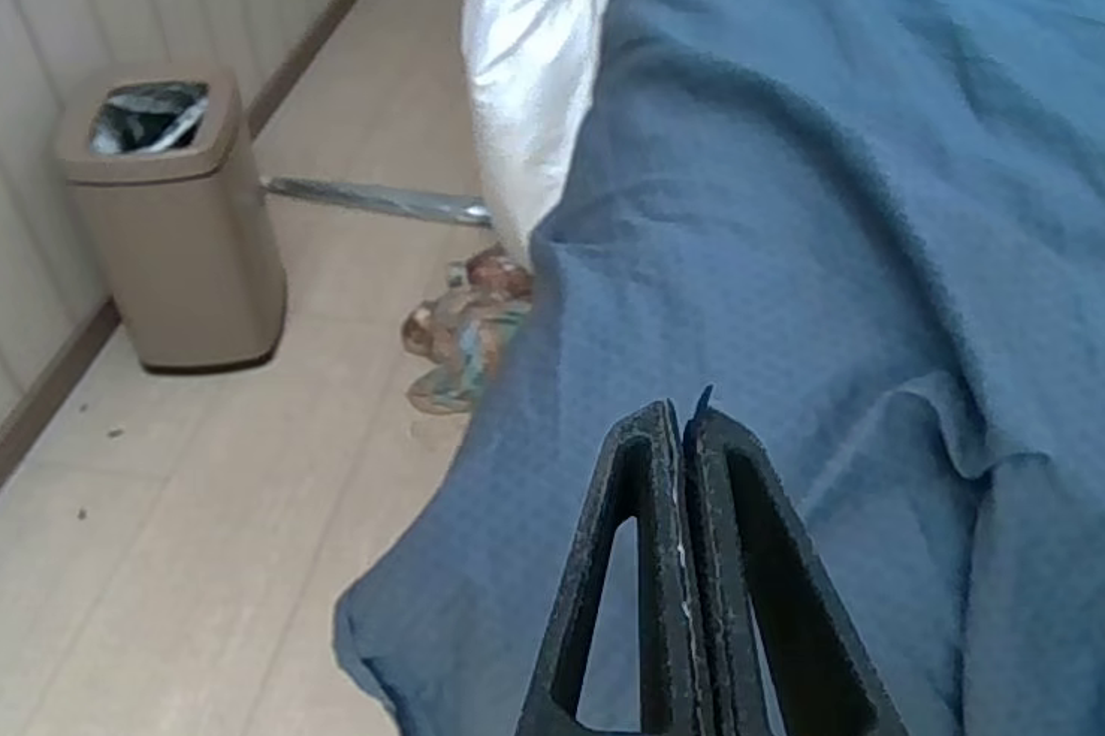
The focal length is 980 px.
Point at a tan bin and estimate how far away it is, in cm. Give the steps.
Location: (177, 201)
Endpoints: (133, 66), (209, 370)
Apparent size = √((209 − 133)² + (370 − 66)²) = 313 px
Actual size ≈ 34.1 cm
Distance = focal length × actual size / apparent size = 980 × 34.1 / 313 = 106.8 cm
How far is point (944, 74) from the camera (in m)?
0.502
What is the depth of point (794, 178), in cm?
42.5
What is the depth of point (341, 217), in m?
1.366
